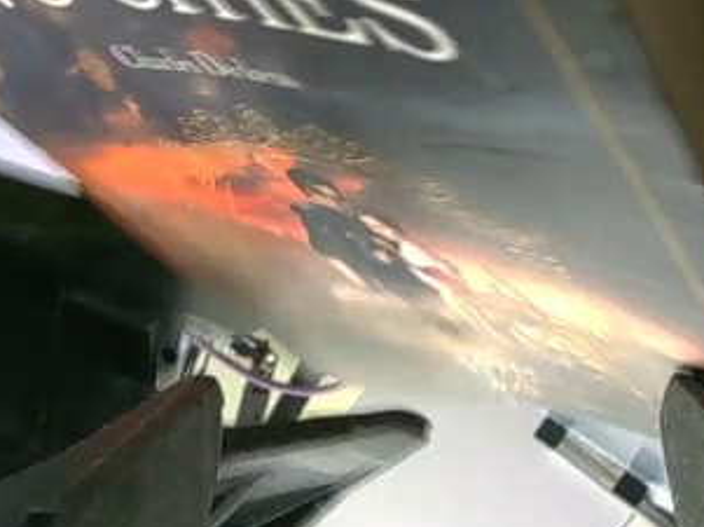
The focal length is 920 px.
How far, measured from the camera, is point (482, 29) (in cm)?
8.0

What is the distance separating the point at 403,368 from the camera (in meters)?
0.21

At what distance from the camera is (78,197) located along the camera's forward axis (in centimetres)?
24.2

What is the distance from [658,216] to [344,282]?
86mm

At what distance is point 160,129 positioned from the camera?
0.476ft

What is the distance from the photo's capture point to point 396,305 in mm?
171

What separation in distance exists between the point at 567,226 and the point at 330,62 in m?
0.03

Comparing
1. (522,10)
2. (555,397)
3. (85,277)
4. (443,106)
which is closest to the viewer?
(522,10)

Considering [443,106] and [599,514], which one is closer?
[443,106]

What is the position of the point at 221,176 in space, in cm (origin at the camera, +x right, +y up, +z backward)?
(-2.1, 1.4, -15.3)

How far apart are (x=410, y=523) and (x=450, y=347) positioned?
8.499ft

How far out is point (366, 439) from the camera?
20.5cm

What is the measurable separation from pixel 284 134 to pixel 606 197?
46 millimetres

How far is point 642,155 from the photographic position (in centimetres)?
8.7

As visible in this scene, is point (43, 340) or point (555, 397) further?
point (43, 340)

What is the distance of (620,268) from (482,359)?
0.07m

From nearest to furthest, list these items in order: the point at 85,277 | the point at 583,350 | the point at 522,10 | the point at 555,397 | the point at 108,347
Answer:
the point at 522,10 < the point at 583,350 < the point at 555,397 < the point at 85,277 < the point at 108,347

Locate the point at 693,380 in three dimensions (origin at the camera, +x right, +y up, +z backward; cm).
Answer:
(5.0, -1.7, -12.9)

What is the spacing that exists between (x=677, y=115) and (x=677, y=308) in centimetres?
4.1

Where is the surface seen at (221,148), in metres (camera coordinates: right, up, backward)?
(-0.019, 0.017, -0.140)

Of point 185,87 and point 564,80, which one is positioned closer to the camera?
point 564,80

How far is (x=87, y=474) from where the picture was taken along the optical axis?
10.2 cm

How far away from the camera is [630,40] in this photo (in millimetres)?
73
